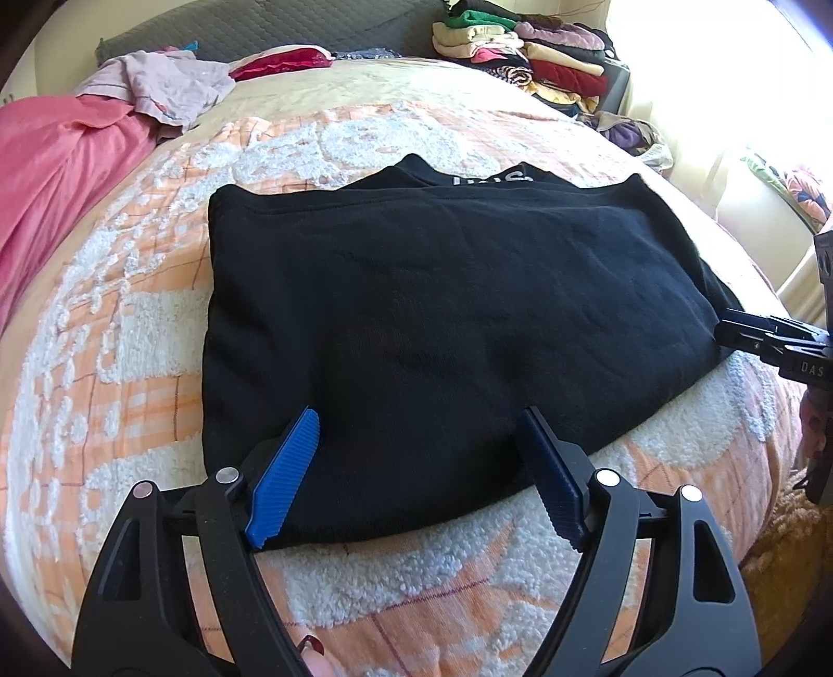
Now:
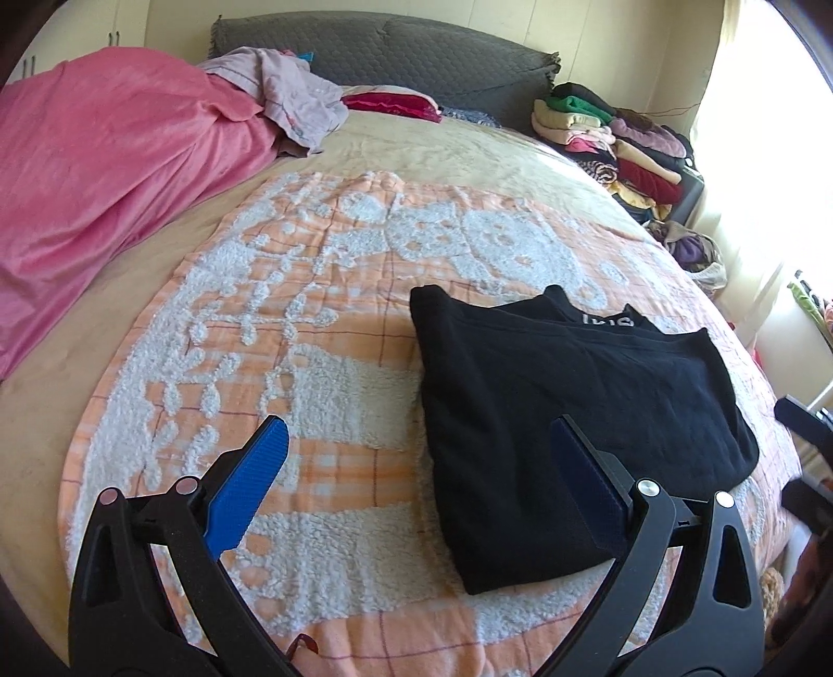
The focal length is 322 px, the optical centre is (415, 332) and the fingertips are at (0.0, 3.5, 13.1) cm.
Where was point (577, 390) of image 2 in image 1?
[423, 252]
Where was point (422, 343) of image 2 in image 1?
[212, 247]
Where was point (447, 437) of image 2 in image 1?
[215, 346]
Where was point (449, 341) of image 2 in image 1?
[234, 238]
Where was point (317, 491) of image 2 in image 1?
[130, 434]
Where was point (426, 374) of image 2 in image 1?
[215, 282]
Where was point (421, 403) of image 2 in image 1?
[212, 311]
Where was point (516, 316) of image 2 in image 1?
[345, 191]
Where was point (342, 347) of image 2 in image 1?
[162, 284]
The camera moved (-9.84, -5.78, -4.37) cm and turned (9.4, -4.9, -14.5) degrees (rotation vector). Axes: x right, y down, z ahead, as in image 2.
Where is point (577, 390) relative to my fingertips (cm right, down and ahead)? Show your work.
In image 1: (423, 252)
Lens distortion: too large to triangulate
Depth by eye ≈ 22.2 cm
Right of the camera ≈ 12.4 cm
Down from the camera ≈ 4.4 cm
From the fingertips = (right, down, depth) - fingertips = (12.4, 4.4, 22.2) - (0.0, 3.5, 13.1) = (12.4, 0.9, 9.1) cm
Is that point where the fingertips would close? no
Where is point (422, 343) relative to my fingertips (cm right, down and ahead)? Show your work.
In image 1: (212, 247)
Lens distortion: too large to triangulate
Depth by eye ≈ 22.2 cm
Right of the camera = (x - centre x) · depth / focal length = (422 - 415) · 22.2 / 322 = 0.5 cm
Down from the camera = (y - centre y) · depth / focal length = (343 - 332) · 22.2 / 322 = 0.8 cm
From the fingertips = (right, down, depth) - fingertips = (0.5, 0.8, 22.2) - (0.0, 3.5, 13.1) = (0.5, -2.7, 9.1) cm
Is that point where the fingertips would close? no
